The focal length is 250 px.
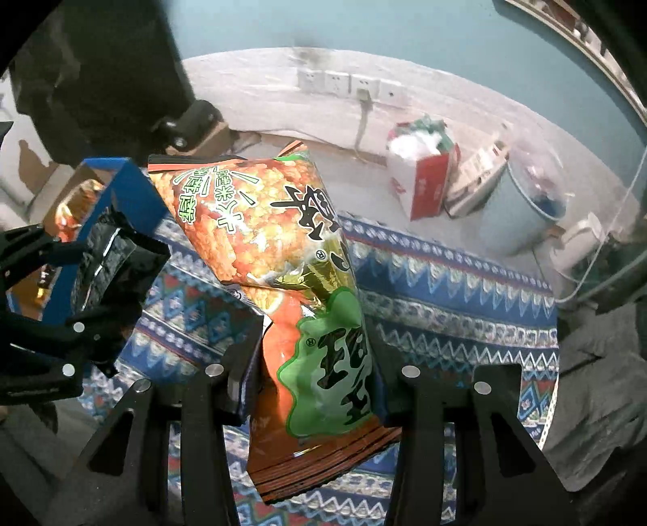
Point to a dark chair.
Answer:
(97, 73)

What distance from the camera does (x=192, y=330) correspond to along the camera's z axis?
26.7 centimetres

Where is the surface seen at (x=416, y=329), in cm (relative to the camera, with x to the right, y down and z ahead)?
(11.7, 7.6, 25.9)

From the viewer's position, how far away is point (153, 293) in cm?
27.5

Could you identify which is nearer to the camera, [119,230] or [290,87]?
[119,230]

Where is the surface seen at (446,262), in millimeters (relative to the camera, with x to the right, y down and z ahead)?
(158, 0, 266)

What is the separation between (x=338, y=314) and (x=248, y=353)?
0.04 metres

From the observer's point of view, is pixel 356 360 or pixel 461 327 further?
pixel 461 327

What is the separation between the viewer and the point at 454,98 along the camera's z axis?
0.51 metres

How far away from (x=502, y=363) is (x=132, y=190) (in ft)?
1.70

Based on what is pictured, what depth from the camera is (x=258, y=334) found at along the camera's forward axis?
0.303ft

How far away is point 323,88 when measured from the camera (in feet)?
2.16

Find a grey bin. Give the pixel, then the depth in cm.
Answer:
[521, 210], 47.5 cm

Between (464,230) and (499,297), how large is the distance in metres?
0.56

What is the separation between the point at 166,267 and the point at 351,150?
30.54 inches

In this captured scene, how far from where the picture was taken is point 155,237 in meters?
0.30

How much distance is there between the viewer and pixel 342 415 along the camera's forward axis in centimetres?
8.2

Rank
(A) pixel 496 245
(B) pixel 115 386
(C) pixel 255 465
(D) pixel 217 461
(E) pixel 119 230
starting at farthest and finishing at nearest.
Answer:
(A) pixel 496 245, (B) pixel 115 386, (E) pixel 119 230, (C) pixel 255 465, (D) pixel 217 461

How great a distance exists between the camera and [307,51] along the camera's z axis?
547 millimetres
